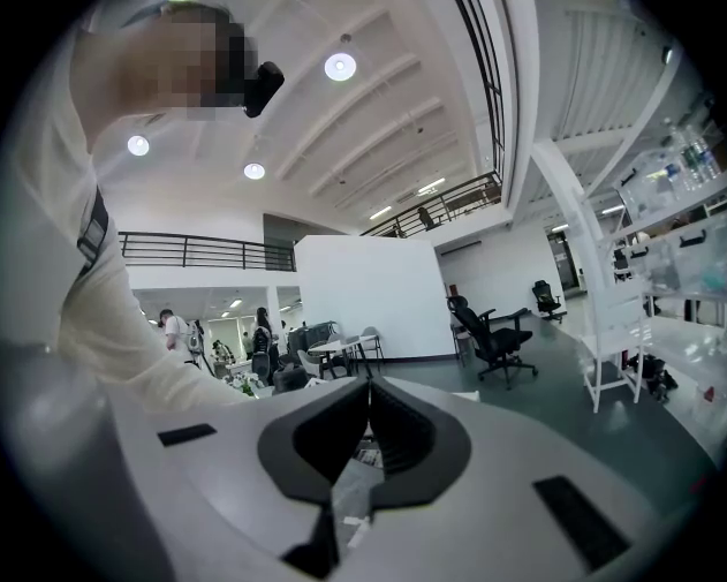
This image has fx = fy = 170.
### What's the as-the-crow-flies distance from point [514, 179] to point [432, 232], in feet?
8.1 feet

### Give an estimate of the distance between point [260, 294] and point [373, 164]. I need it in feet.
20.5 feet

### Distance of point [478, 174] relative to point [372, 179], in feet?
13.8 feet

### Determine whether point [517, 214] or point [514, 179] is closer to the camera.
point [514, 179]

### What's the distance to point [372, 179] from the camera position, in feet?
20.9 feet

